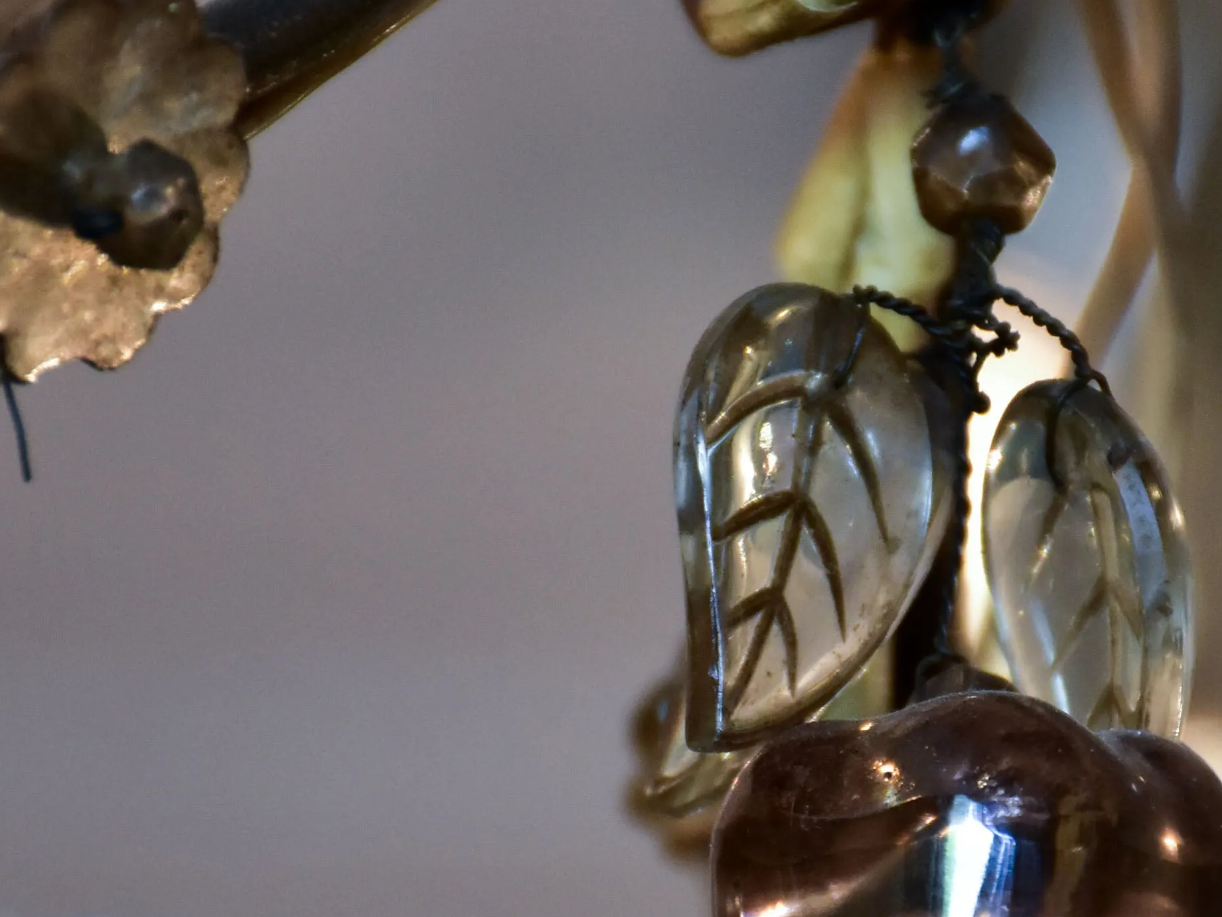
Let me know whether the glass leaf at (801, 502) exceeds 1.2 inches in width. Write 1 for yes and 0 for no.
0
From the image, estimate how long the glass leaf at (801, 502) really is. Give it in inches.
1.1 inches
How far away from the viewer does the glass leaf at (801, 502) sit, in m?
0.298 metres
